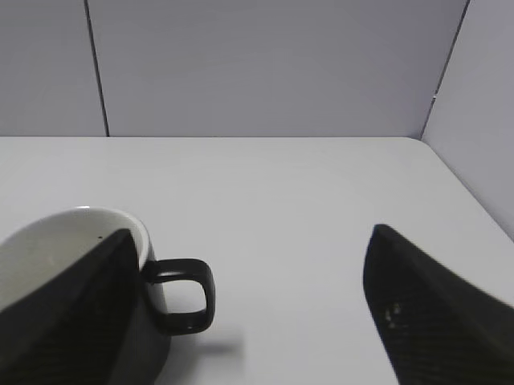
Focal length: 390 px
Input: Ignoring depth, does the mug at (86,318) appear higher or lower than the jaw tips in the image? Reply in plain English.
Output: The mug at (86,318) is lower in the image.
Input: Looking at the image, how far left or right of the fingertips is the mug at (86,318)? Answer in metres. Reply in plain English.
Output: Approximately 0.037 m to the left.
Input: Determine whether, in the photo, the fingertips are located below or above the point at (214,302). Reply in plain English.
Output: The fingertips appear above the point at (214,302) in the photo.
